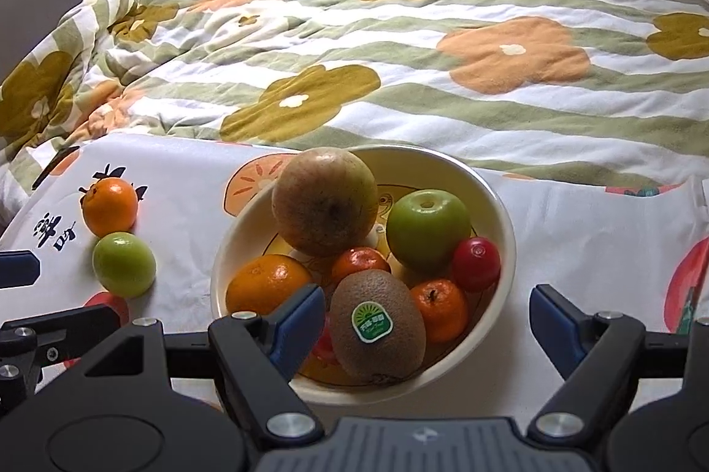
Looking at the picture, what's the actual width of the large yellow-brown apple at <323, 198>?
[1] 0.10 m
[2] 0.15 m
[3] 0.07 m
3

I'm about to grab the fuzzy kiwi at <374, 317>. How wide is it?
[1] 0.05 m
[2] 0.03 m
1

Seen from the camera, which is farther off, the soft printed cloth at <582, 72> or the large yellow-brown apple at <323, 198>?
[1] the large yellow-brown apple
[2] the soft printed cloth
2

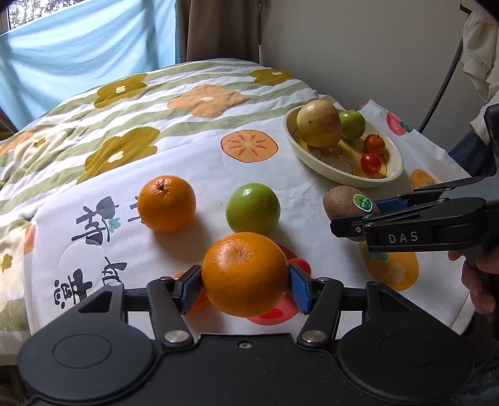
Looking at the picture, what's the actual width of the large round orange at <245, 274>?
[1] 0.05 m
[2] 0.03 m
1

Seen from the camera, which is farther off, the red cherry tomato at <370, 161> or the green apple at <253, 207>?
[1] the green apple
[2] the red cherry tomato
2

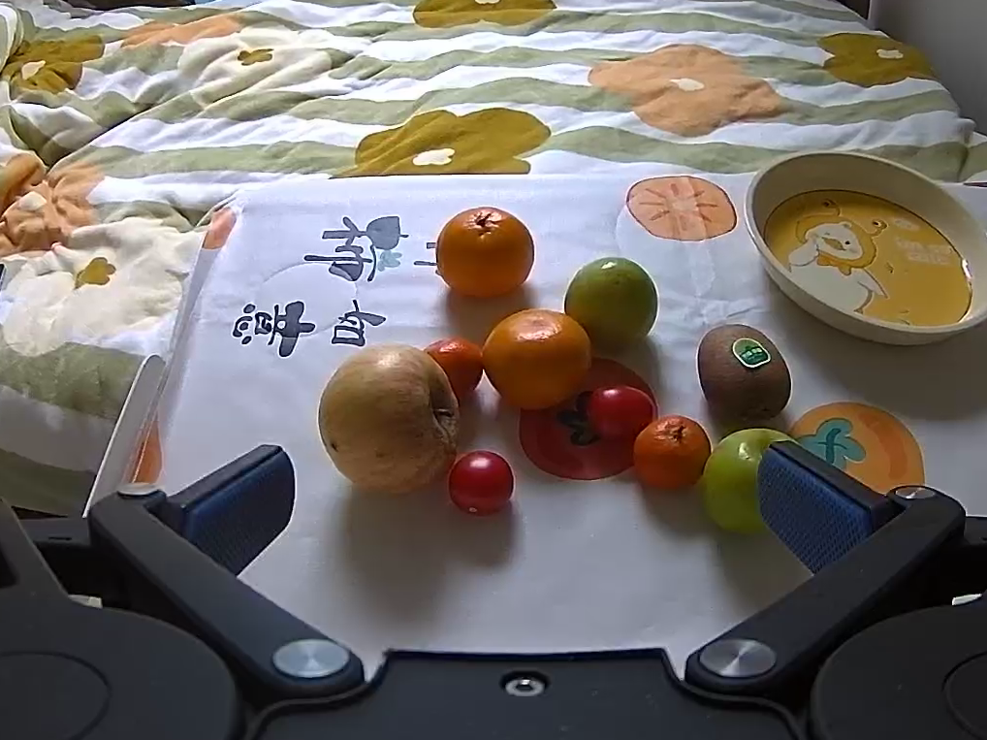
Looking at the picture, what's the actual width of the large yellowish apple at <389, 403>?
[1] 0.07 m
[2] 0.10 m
1

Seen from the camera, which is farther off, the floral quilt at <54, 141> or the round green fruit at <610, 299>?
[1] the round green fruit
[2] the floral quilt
2

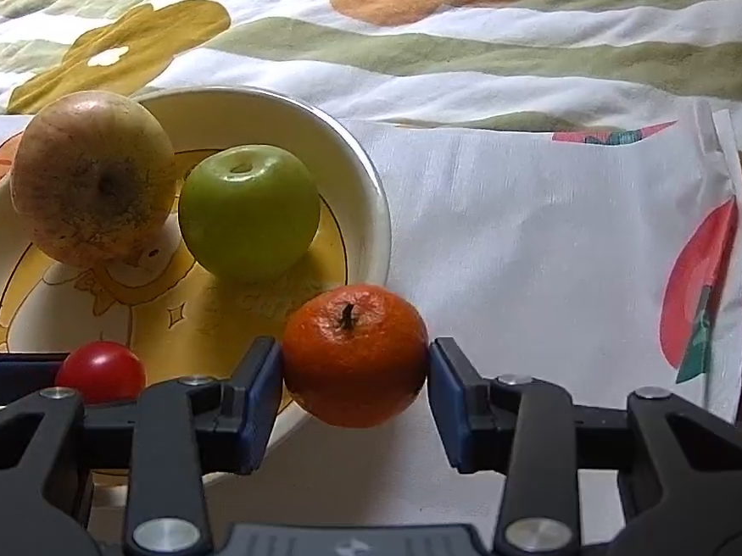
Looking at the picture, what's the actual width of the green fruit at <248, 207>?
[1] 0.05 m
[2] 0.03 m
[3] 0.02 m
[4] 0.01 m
1

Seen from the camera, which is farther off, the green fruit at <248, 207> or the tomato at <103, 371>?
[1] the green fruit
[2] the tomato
1

